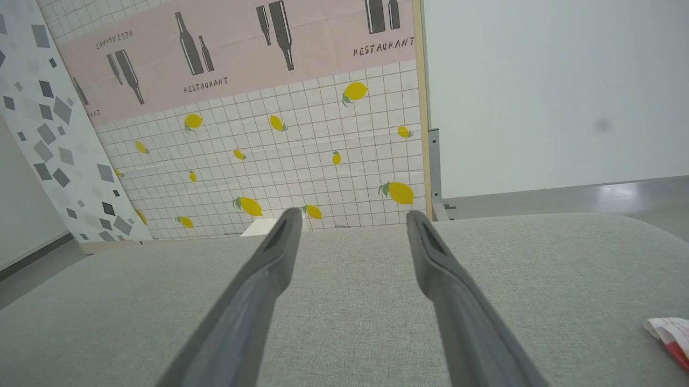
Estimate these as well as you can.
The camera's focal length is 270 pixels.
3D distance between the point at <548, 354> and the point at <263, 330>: 24.6 cm
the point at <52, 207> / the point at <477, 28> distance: 241.7 cm
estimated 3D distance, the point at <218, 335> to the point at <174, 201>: 124.6 cm
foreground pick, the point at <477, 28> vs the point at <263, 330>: the point at <263, 330>
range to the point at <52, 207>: 155.6 cm
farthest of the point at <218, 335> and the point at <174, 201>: the point at <174, 201>
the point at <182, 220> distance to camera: 113.6 cm
